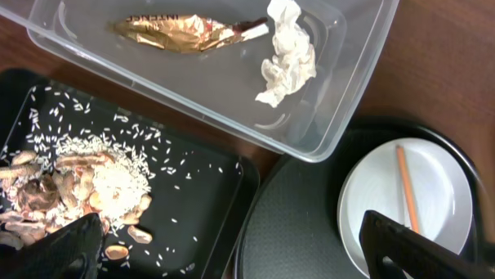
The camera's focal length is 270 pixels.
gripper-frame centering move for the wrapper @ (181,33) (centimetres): left 5.5, then up 4.3
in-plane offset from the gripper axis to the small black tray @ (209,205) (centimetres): left 2.9, then down 14.2
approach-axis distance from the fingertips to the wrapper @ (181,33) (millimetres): 224
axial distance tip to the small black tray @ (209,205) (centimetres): 17.1
